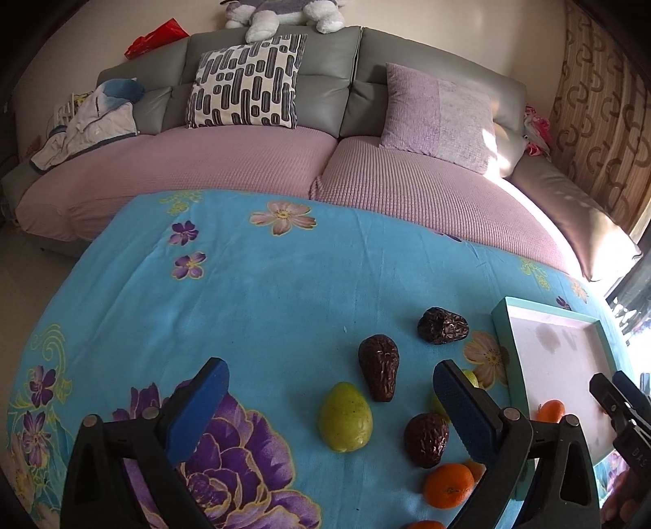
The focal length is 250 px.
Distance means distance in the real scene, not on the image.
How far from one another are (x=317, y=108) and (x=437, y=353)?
0.852 m

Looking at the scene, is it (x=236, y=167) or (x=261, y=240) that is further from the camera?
(x=236, y=167)

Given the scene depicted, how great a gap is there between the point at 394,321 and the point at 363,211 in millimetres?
188

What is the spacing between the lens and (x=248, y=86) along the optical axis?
54.9 cm

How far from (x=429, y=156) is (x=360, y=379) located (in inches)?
26.19

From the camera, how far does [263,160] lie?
0.464 m

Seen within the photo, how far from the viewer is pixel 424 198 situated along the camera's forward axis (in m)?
0.430

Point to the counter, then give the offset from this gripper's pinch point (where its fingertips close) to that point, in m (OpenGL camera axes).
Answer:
(265,293), offset (-0.063, 0.028, -0.108)

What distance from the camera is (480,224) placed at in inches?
16.16

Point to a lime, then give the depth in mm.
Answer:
(345,417), 148 mm

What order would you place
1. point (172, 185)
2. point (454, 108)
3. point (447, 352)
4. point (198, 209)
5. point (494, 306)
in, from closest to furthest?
1. point (447, 352)
2. point (494, 306)
3. point (198, 209)
4. point (172, 185)
5. point (454, 108)

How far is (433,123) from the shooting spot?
0.565 meters

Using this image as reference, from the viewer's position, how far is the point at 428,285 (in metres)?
0.279

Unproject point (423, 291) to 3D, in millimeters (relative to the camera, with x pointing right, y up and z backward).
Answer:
(107, -5, -271)

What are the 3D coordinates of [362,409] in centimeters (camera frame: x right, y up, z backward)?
(2.2, -8.3, -15.5)

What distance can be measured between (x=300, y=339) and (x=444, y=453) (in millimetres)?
161

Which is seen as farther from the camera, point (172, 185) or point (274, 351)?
point (172, 185)

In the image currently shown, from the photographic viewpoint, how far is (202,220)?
0.968ft

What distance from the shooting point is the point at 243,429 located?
0.153 meters
